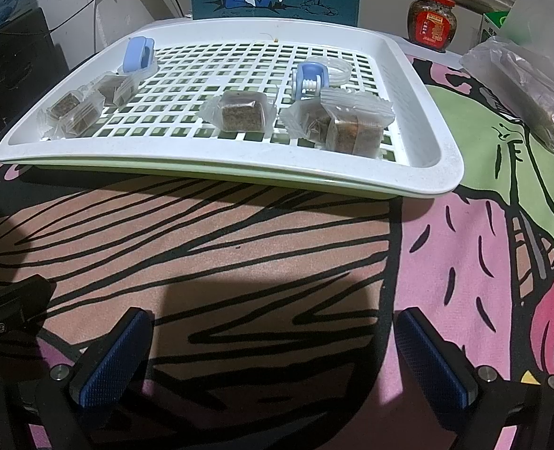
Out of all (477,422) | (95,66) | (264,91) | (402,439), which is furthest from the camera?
(95,66)

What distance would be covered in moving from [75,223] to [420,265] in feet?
0.629

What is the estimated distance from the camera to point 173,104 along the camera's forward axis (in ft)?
0.634

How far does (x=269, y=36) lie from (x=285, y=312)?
0.295 metres

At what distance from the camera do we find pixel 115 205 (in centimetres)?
15.1

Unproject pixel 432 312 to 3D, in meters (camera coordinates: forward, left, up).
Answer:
(0.114, -0.071, -0.039)

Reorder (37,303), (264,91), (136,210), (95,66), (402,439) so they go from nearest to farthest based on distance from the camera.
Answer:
(402,439)
(37,303)
(136,210)
(264,91)
(95,66)

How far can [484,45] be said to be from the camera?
0.820 ft

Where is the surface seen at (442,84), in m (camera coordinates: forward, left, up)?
(0.257, -0.185, 0.156)

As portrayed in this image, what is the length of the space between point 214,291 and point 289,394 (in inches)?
2.13

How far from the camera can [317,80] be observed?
0.590 feet

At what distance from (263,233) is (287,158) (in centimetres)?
4.1

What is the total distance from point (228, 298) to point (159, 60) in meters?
0.273

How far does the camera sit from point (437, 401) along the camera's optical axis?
0.218 ft

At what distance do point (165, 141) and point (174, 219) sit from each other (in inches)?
1.65

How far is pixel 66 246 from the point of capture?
133 mm

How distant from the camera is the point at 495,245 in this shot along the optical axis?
0.444ft

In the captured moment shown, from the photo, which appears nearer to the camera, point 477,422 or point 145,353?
point 477,422

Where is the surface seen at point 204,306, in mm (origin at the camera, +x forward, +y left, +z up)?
(117, 31, -35)

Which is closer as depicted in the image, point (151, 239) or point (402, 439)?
point (402, 439)

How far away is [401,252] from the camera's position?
0.134 metres

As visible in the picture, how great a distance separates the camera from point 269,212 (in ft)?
0.484

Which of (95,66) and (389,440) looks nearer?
(389,440)
